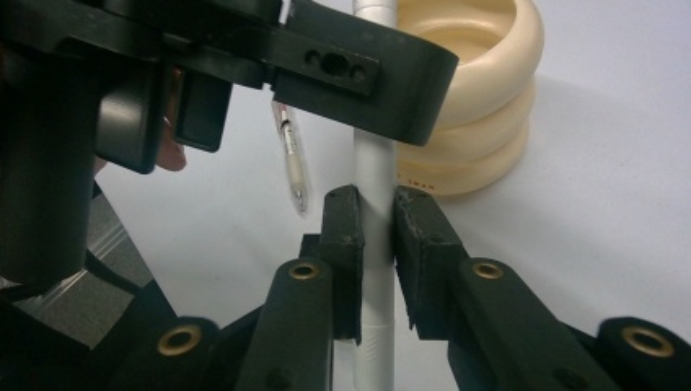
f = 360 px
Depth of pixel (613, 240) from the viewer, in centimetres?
approximately 19.3 centimetres

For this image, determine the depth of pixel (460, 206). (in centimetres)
approximately 23.1 centimetres

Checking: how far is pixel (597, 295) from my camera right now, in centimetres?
approximately 18.1 centimetres

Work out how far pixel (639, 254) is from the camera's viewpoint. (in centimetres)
approximately 18.5 centimetres

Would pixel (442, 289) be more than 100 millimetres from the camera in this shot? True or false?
false

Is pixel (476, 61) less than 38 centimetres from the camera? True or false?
true

